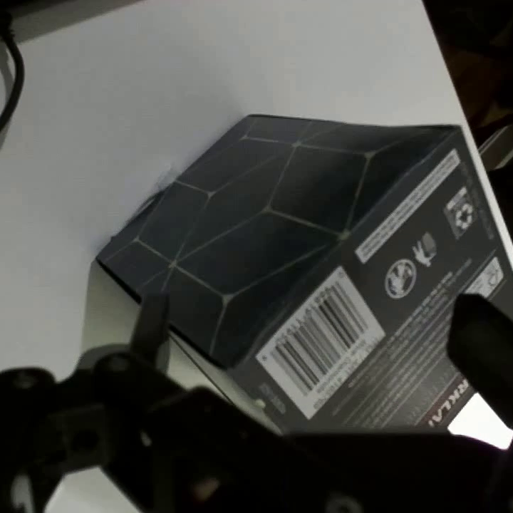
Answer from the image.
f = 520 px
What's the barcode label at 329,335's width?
4.0 cm.
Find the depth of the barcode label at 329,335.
17.1 cm.
